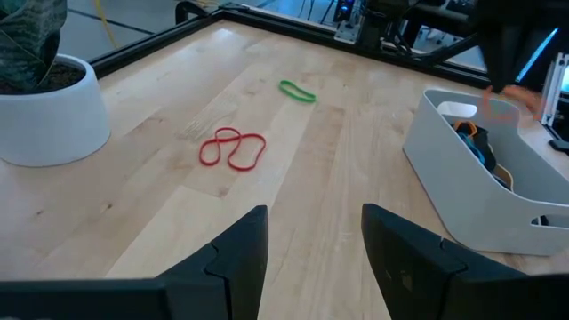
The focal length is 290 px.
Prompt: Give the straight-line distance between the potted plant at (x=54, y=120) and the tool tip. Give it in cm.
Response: 26.1 cm.

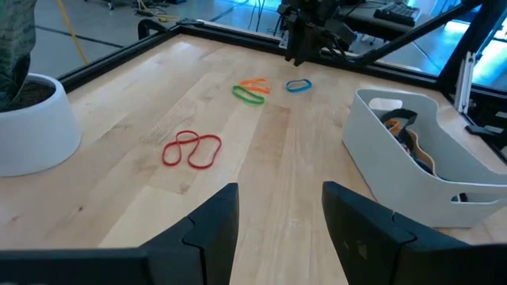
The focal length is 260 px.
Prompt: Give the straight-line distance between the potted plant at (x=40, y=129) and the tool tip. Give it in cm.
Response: 26.9 cm.

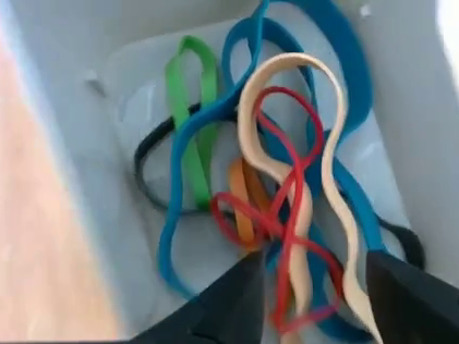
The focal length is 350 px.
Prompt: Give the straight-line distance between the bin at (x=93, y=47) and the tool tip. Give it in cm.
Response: 12.8 cm.

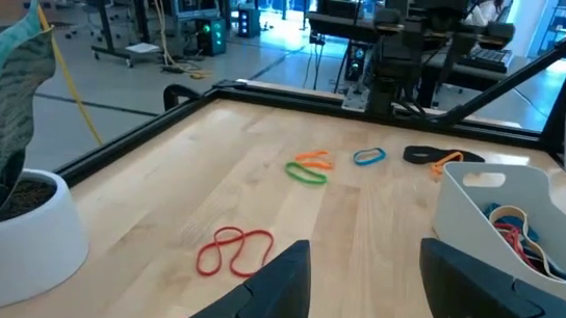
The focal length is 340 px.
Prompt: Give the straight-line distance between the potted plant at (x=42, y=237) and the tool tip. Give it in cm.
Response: 28.3 cm.

